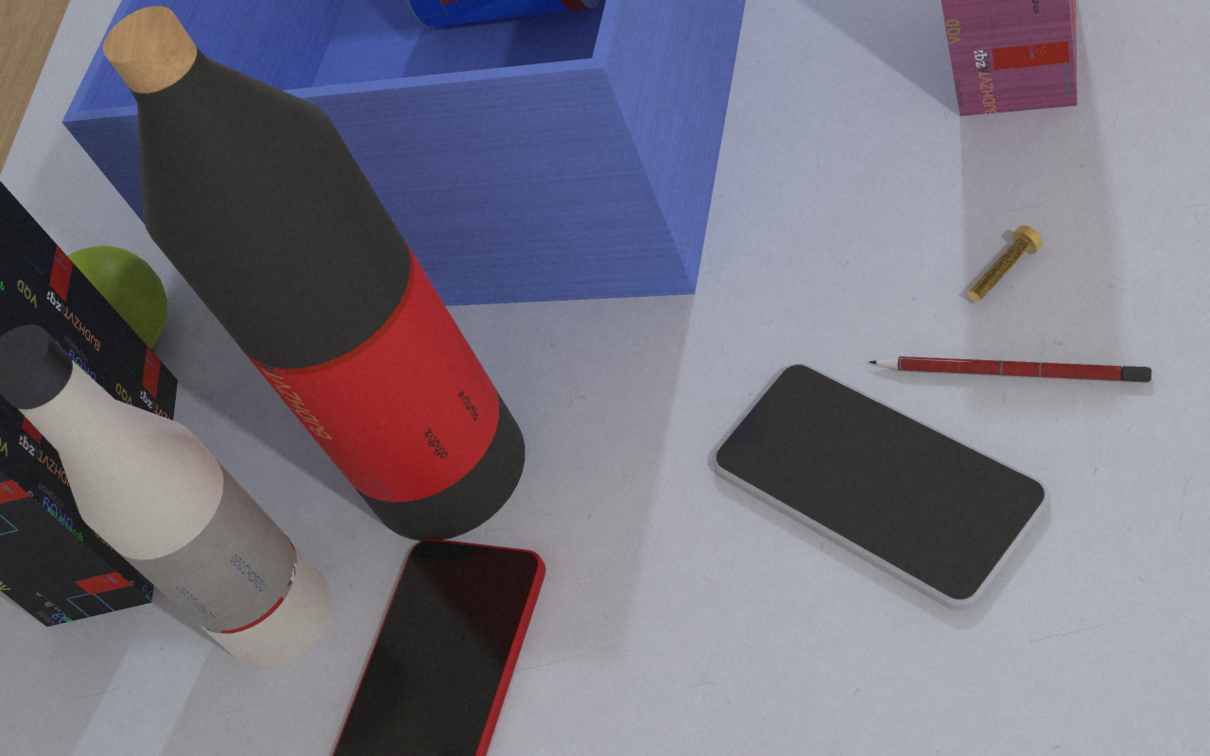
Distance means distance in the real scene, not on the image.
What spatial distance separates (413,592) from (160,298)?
10.63 inches

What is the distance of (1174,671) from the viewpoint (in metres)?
0.64

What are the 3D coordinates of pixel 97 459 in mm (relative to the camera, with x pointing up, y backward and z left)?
(-34, -648, 213)

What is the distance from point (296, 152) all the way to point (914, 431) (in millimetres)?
318

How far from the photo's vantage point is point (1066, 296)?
0.76 meters

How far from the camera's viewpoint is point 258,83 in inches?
24.26

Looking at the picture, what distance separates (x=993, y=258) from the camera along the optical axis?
790mm

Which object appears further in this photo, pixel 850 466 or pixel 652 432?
pixel 652 432

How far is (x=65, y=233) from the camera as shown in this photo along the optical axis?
1026 millimetres

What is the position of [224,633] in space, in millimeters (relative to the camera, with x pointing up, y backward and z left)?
(-124, -746, 184)

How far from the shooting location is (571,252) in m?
0.82

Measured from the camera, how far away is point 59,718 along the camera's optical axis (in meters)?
0.80

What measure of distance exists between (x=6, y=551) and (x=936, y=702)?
0.46m

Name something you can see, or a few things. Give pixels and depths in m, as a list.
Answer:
- phone (883,485): 0.723 m
- bolt (1007,261): 0.773 m

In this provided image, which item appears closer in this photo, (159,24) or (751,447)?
(159,24)

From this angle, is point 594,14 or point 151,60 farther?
point 594,14

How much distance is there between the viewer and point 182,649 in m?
0.80

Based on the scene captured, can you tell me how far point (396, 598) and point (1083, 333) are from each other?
1.185 feet
